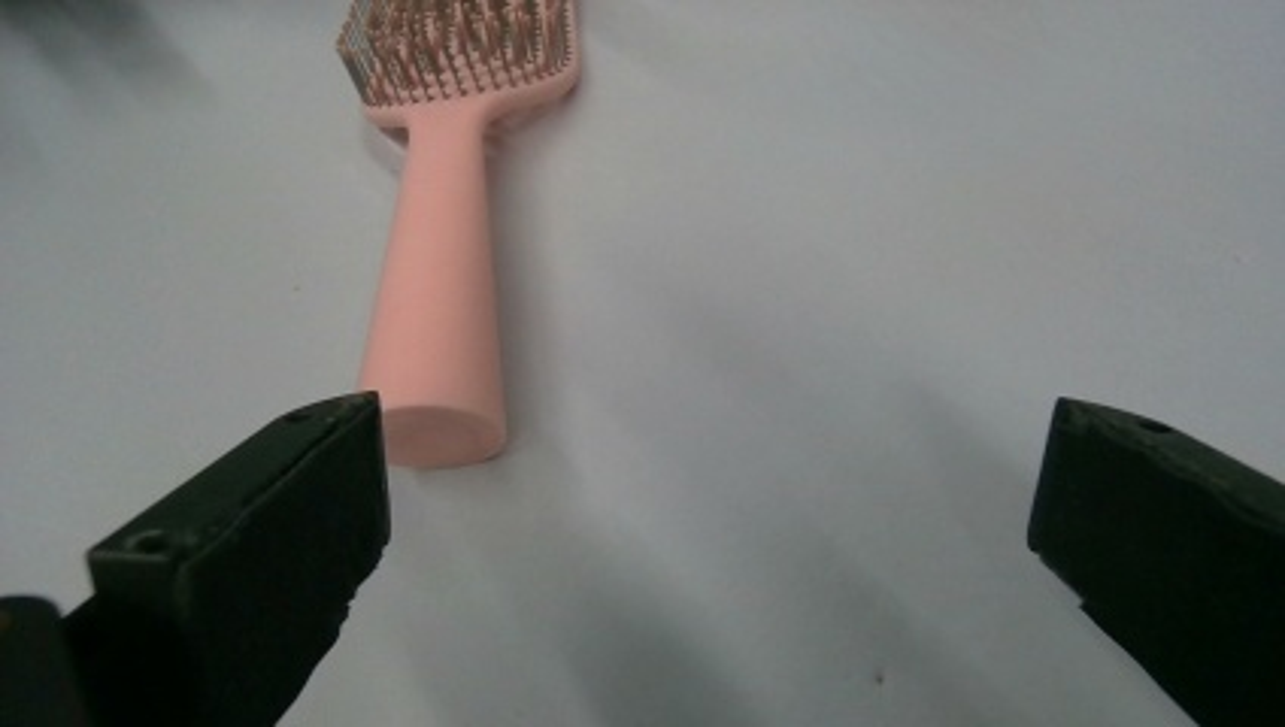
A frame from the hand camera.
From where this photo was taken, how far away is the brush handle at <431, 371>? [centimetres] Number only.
12.4
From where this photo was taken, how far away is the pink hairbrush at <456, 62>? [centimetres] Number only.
20.3
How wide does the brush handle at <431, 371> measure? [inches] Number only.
0.9
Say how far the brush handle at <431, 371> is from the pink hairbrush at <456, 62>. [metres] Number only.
0.124
